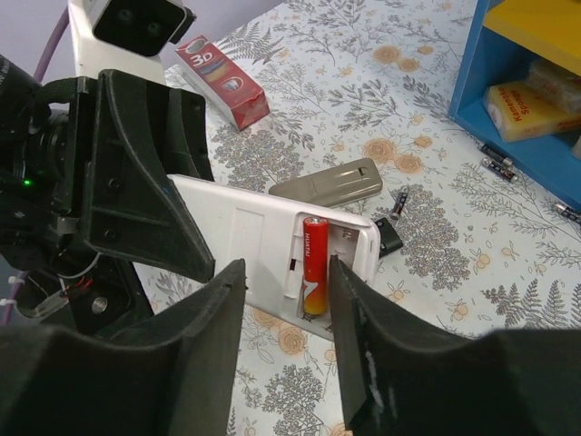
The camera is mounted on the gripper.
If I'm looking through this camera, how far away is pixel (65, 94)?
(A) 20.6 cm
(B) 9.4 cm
(A)
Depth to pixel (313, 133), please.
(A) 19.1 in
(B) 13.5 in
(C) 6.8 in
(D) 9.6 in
(A)
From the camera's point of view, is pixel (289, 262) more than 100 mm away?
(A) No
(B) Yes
(B)
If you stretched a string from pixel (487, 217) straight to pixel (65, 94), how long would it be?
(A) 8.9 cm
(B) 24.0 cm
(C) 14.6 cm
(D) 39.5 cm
(D)
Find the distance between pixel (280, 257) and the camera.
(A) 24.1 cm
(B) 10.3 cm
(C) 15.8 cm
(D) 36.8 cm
(C)
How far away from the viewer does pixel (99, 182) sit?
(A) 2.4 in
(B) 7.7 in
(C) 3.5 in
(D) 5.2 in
(B)
